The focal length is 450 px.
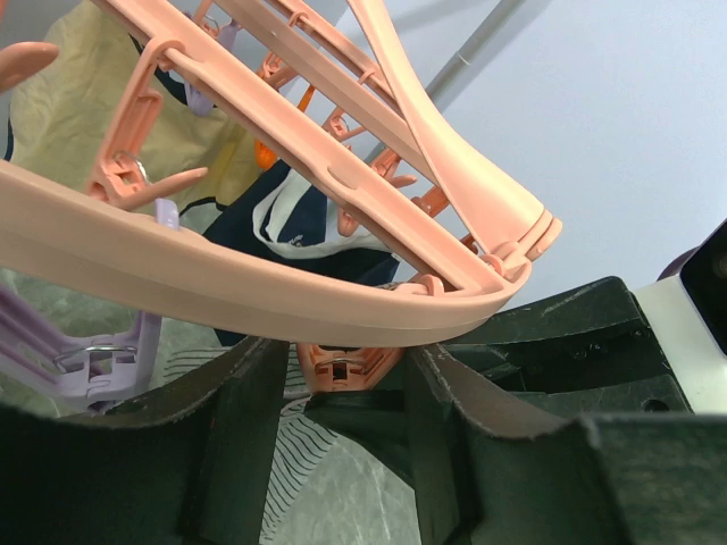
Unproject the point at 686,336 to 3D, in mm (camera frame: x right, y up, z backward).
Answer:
(119, -23, -162)

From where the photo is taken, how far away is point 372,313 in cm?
9.8

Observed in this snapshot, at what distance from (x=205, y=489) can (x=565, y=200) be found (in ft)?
1.880

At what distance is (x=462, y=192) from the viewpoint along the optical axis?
156 mm

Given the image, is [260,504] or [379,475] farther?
[379,475]

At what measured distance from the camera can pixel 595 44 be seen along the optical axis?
0.493 meters

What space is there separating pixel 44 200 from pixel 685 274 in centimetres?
20.4

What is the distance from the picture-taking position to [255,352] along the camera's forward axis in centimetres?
10.9

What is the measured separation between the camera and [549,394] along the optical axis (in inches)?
6.23

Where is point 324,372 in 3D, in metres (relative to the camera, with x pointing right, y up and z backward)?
(-0.013, -0.033, -0.151)

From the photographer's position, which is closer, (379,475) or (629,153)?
(629,153)

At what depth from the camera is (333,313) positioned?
0.093 meters

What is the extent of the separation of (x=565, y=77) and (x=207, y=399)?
57.1 cm

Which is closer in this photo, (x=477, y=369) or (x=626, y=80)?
(x=477, y=369)

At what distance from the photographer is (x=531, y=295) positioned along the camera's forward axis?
611 millimetres

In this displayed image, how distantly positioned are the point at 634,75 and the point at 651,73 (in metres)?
0.016

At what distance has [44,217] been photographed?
6.7cm

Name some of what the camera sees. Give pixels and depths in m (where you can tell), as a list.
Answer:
- pink peg (342,363): 0.151 m
- dark navy garment (297,233)
- ring (228,285)
